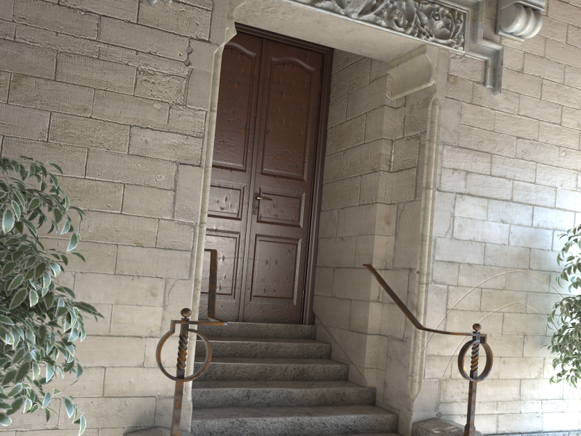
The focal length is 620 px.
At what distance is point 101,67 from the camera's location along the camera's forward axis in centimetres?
280

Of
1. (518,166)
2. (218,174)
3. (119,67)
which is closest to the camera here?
(119,67)

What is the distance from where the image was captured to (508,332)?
3.71 meters

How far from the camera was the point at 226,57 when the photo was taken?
14.2 feet

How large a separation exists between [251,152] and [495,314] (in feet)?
6.42

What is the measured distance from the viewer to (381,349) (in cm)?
374

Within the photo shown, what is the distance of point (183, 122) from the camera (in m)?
2.94

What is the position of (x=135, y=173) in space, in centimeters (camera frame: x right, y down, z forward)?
(-70, -20, 283)

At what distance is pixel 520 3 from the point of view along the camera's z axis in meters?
3.64

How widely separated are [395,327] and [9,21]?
8.30ft

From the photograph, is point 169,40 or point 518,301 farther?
point 518,301

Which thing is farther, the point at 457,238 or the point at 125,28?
the point at 457,238

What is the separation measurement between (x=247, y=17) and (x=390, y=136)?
1.14m

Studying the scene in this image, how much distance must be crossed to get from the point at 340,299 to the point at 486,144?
53.6 inches

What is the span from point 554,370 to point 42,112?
10.8ft

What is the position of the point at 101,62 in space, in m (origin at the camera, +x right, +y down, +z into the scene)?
(-0.84, -0.69, 2.80)

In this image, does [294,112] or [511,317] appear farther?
[294,112]

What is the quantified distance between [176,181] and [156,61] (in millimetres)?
561

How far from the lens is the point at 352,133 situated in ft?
13.8

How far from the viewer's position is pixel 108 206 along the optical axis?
2778 mm

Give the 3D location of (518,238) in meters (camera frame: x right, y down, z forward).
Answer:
(1.41, 0.12, 3.77)

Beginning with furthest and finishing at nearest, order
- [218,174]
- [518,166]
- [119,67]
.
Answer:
[218,174], [518,166], [119,67]

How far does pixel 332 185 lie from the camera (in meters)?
4.40
